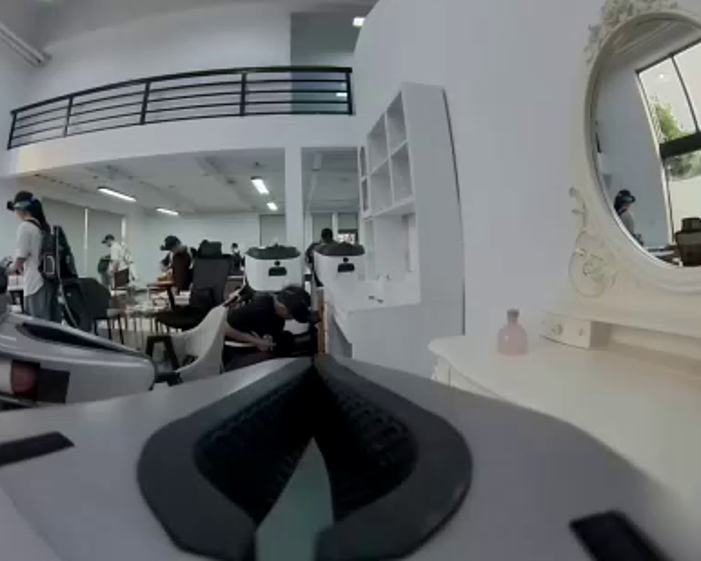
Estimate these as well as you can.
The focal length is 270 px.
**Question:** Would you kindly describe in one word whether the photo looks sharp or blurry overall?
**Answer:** Blurry

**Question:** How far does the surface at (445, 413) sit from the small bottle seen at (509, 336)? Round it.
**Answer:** 27 in

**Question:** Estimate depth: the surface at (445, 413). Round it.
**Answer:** 3 in

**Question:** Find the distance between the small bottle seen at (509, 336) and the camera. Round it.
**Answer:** 26 in

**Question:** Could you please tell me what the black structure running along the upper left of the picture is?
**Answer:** It is a black metal railing along an upper level.

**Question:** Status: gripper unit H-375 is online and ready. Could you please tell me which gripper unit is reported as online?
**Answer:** Unit H-375

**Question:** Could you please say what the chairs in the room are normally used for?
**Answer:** Chairs are normally used for sitting on.

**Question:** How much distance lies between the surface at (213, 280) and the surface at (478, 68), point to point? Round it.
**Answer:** 100 in

